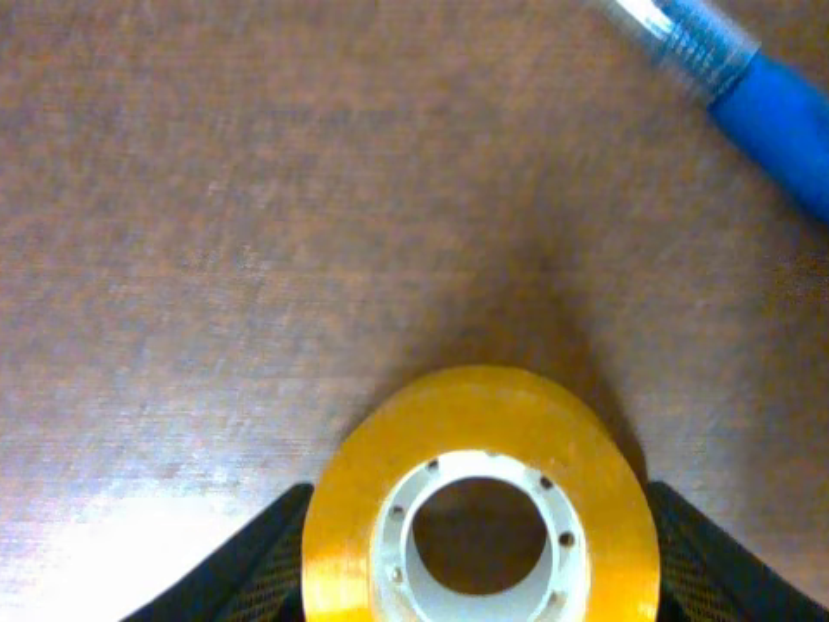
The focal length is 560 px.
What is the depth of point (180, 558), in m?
0.106
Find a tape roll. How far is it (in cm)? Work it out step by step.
Location: (482, 422)
Endpoints: (315, 494), (643, 494)
Size in pixels = 643 - 315 = 328 px
True size ~ 4.6 cm
Distance = focal length * true size / size in pixels = 560 * 4.6 / 328 = 7.9 cm
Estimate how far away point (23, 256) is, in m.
0.101
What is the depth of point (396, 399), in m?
0.084
